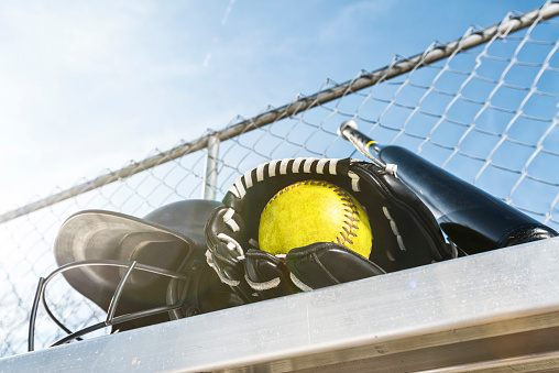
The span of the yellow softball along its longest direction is 9.4 cm.
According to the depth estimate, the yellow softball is 61.6 cm from the camera.
